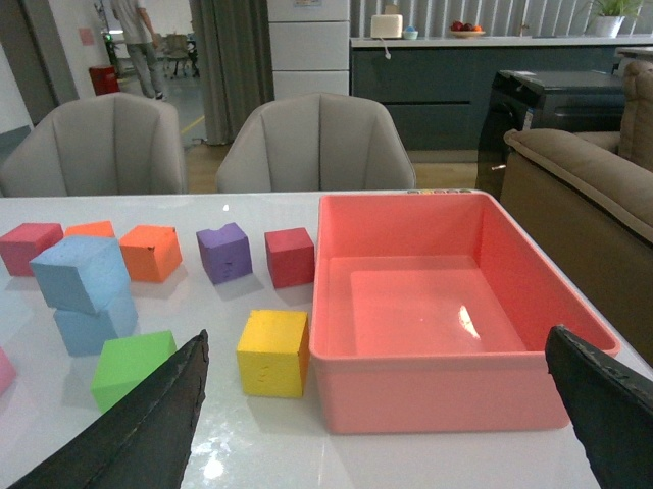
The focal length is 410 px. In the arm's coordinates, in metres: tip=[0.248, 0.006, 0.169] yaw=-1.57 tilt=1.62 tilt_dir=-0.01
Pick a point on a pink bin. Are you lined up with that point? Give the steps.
Pink bin: pixel (440, 382)
Going straight down, the gripper lands: below the picture
Gap right in the picture ≈ 0.077 m
Gap up in the picture ≈ 0.158 m
Picture right, in the arm's axes = (cos(yaw), sin(yaw)) = (cos(-1.57), sin(-1.57)) = (0.001, -1.000)
Picture up, in the arm's axes = (-sin(yaw), cos(yaw)) = (1.000, 0.001)
Move = gap right · picture right + gap up · picture up = 0.077 · (0.001, -1.000) + 0.158 · (1.000, 0.001) = (0.158, -0.077) m
New position = tip + move = (0.248, 0.006) + (0.158, -0.077) = (0.406, -0.071) m
Distance to move = √(0.158² + (-0.077)²) = 0.176 m
Lined up (within 0.02 m)? 0.176 ≥ 0.02, so no
